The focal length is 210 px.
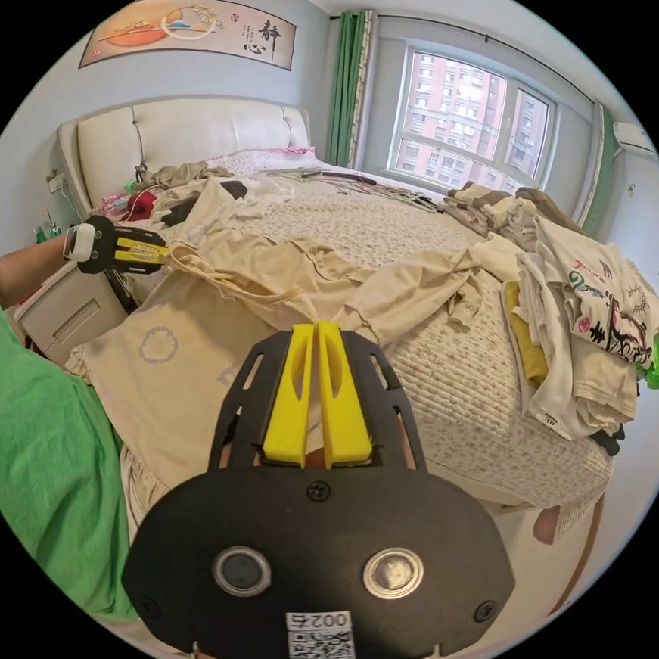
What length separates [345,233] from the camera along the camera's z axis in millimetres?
615

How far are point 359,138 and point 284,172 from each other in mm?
1647

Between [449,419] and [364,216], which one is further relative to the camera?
[364,216]

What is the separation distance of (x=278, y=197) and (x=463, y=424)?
0.96 metres

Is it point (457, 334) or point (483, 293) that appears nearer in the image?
point (457, 334)

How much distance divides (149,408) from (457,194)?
153.5 cm

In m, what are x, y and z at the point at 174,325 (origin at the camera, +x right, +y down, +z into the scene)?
(-0.301, -0.007, 0.350)

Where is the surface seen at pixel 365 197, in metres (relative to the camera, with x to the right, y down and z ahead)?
(0.205, -0.732, 1.055)

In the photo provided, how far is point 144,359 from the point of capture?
0.29 meters

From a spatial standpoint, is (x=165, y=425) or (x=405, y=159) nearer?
(x=165, y=425)

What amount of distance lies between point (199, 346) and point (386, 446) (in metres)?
0.36

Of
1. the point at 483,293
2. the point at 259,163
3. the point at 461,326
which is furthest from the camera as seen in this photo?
the point at 259,163

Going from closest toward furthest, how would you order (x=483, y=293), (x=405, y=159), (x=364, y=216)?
1. (x=483, y=293)
2. (x=364, y=216)
3. (x=405, y=159)

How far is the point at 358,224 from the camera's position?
2.255 ft

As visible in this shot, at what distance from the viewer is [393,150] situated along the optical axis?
7.468 feet

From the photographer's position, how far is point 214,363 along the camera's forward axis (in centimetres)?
31.4

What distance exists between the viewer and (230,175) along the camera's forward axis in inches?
34.88

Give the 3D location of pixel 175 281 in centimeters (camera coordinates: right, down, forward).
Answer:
(-35.5, -11.3, 41.0)

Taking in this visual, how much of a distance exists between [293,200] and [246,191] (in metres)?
0.23

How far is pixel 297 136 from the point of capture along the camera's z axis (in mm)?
1723

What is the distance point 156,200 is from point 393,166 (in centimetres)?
305.3

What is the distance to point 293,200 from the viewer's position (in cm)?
85.7

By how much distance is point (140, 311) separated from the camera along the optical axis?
0.36 metres
